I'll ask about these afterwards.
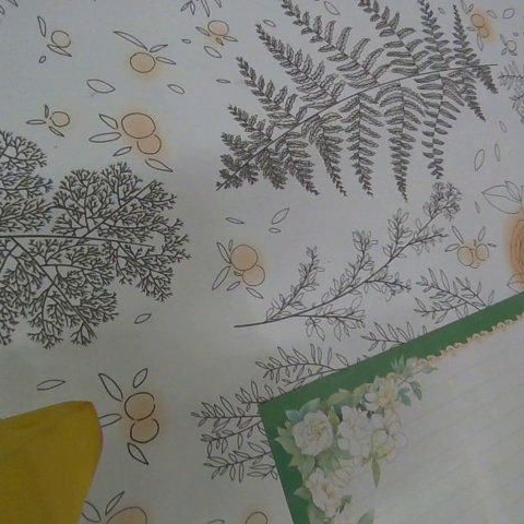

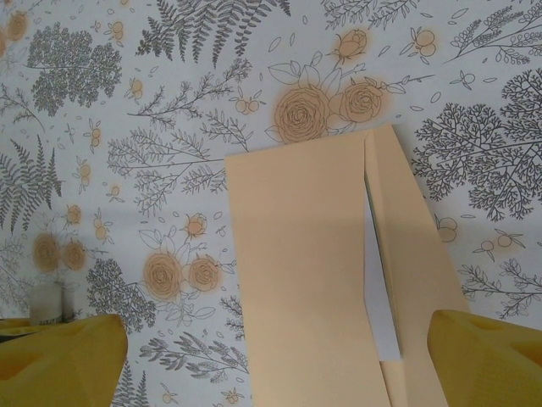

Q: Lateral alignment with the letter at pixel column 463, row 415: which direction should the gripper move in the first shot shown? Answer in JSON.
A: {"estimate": "right"}
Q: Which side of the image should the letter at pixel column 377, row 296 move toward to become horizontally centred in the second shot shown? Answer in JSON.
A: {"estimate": "left"}
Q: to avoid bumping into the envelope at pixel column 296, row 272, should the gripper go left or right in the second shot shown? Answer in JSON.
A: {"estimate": "left"}
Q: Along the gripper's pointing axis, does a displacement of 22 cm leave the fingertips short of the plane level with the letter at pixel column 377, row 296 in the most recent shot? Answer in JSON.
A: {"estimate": false}
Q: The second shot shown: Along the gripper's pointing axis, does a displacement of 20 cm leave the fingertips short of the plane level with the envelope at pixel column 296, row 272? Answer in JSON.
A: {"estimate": false}
